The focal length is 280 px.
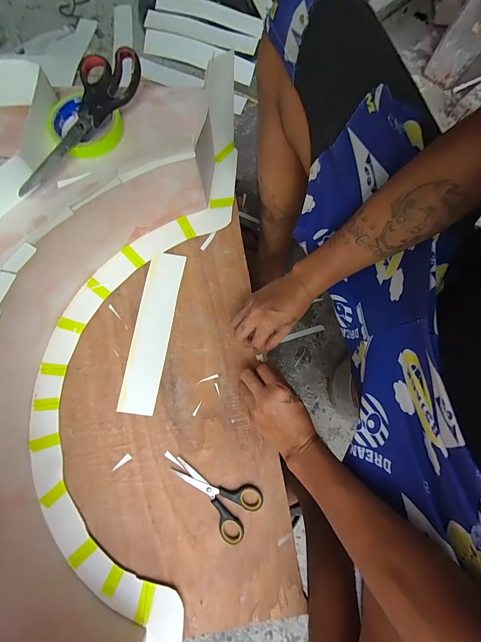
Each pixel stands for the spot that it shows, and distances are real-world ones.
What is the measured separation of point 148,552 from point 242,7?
1.389 m

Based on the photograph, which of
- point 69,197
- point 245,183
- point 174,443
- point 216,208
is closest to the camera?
point 69,197

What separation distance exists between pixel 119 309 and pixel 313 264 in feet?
1.056

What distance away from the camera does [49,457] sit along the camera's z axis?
1.358 ft

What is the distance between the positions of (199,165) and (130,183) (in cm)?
10.1

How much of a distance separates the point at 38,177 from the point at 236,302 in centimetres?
31.4

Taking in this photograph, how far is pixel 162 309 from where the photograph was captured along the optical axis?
0.469 m

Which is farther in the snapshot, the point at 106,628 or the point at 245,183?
the point at 245,183

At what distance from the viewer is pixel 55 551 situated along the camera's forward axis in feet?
1.253

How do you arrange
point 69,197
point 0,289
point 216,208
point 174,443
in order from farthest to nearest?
point 216,208
point 174,443
point 69,197
point 0,289

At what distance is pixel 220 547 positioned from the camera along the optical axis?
1.294 ft

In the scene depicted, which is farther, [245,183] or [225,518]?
[245,183]

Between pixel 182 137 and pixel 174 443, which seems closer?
pixel 182 137

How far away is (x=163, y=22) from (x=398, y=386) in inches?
48.16

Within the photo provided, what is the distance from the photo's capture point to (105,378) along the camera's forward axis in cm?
44.5

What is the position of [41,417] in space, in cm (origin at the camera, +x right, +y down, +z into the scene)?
(-30.3, 14.7, 42.9)

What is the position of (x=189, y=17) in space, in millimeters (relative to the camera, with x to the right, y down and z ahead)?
(-157, -934, 864)

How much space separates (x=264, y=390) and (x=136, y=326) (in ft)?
0.761

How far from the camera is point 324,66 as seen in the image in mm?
293

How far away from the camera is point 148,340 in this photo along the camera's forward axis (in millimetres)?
458

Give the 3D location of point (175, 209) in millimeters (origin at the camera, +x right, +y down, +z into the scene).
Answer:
(-110, -188, 474)

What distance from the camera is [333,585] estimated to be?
1.130 feet

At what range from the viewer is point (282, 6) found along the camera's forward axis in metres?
0.288
